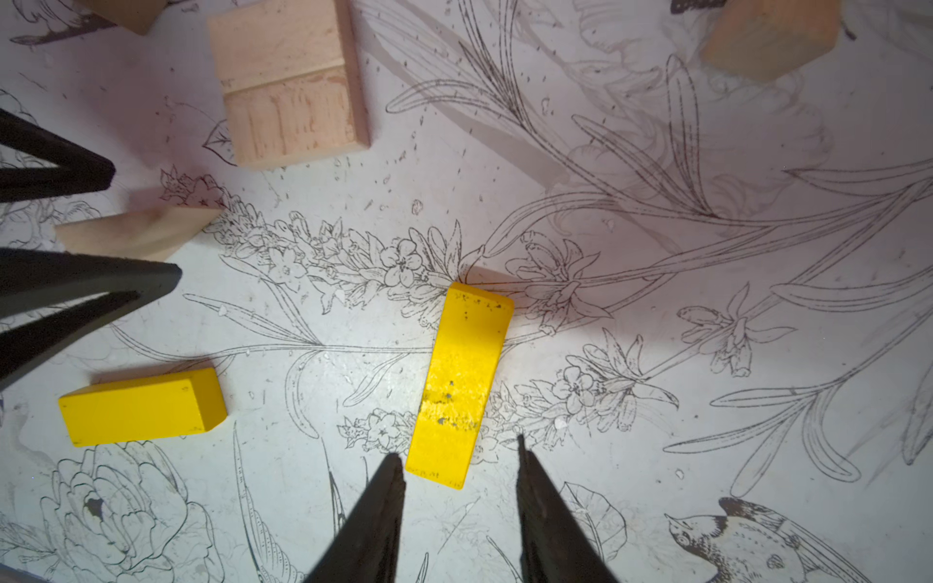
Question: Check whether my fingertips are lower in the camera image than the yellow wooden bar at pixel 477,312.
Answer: yes

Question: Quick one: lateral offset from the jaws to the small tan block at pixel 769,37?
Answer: right by 0.100 metres

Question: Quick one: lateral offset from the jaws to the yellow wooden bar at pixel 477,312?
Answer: right by 0.007 metres

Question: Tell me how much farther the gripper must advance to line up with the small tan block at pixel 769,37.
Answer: ~0.068 metres

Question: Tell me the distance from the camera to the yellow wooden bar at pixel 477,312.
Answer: ~0.144 metres

